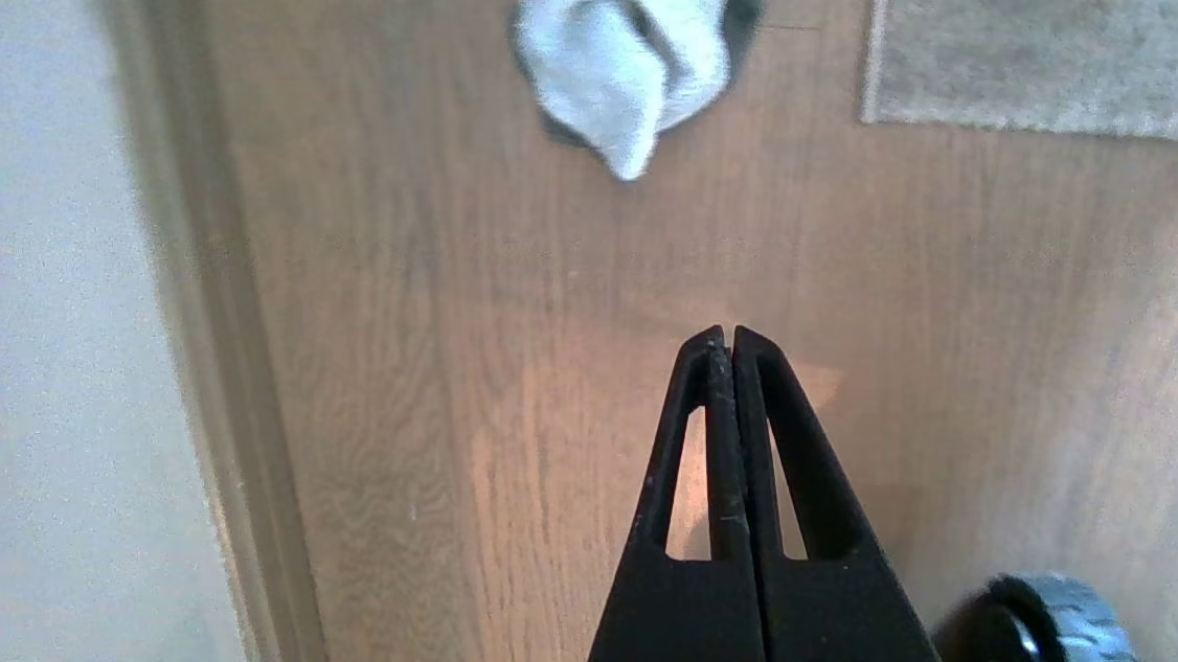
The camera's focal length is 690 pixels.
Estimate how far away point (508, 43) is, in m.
0.413
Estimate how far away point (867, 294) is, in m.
0.490
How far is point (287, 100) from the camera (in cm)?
41.6
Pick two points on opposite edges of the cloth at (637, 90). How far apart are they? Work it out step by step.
Real size ≈ 11.2 cm
Edges: (534, 90), (723, 90)
Apparent size = 723 - 534 = 189 px
